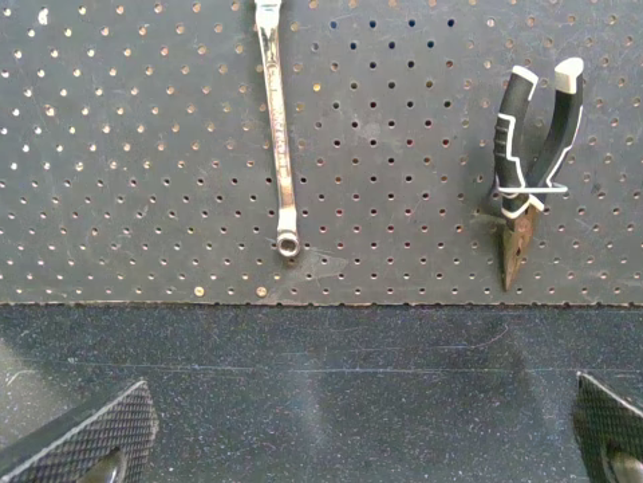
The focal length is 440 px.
Is the point at (99, 145) or the point at (342, 388) the nearer one?
=> The point at (342, 388)
So how far away from us is the point at (93, 434) in this picture, in centimetres? No need to be exact.
=> 8 centimeters
depth from camera for the point at (300, 250)
Use centimetres. No need to be exact.
=> 35 centimeters
